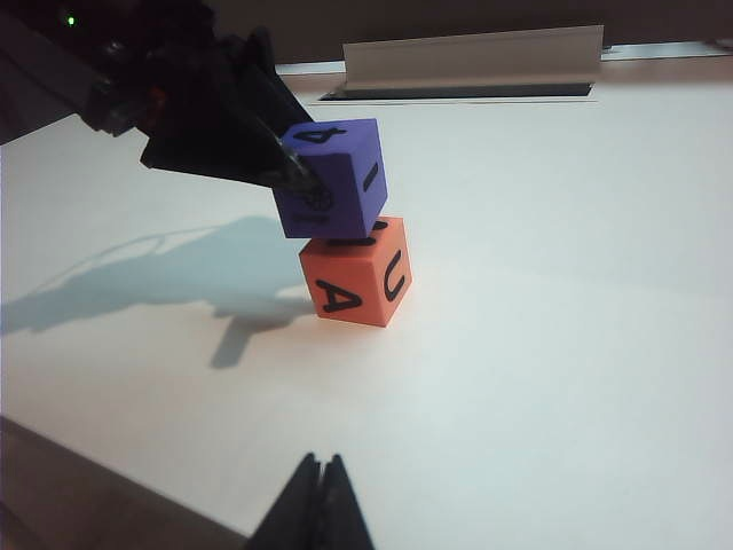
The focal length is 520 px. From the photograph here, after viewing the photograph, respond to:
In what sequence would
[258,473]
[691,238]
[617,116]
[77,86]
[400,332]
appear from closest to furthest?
1. [77,86]
2. [258,473]
3. [400,332]
4. [691,238]
5. [617,116]

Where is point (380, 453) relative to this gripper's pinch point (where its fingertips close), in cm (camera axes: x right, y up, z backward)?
(1.3, -4.8, -15.0)

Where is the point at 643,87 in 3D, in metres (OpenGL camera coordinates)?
(0.302, 0.207, -0.585)

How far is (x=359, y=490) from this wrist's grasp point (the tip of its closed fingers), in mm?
148

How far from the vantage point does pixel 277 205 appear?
0.294m

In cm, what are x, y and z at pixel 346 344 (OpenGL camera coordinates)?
(-1.6, -4.3, -31.4)

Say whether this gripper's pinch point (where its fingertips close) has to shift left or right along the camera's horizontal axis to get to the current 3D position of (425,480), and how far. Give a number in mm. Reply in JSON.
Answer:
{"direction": "right", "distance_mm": 32}

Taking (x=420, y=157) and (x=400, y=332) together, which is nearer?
(x=400, y=332)

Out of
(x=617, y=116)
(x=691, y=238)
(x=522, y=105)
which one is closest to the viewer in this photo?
(x=691, y=238)

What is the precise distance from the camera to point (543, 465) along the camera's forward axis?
0.745ft

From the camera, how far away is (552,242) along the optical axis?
36.7cm

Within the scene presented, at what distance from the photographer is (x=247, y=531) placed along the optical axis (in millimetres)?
224

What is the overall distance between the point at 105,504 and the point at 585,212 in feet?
1.203

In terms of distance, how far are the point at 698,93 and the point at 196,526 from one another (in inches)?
23.67

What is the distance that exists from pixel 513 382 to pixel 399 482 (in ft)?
0.263

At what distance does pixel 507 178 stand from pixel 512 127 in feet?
0.398

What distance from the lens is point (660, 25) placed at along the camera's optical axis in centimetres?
63.4

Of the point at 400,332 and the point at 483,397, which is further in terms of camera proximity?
the point at 400,332

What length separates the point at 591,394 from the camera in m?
0.254

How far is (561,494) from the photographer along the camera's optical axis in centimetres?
21.5

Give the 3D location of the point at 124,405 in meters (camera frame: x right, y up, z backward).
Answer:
(-0.144, -0.076, -0.303)

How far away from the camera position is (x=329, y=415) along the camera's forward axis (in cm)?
27.1

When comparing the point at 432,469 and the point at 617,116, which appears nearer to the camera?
the point at 432,469

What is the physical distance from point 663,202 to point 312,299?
0.267 meters

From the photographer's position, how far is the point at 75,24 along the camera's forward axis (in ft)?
0.758

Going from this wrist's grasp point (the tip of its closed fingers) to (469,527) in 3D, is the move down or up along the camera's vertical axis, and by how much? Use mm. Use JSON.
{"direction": "down", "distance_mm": 65}

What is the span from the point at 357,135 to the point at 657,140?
33.0cm
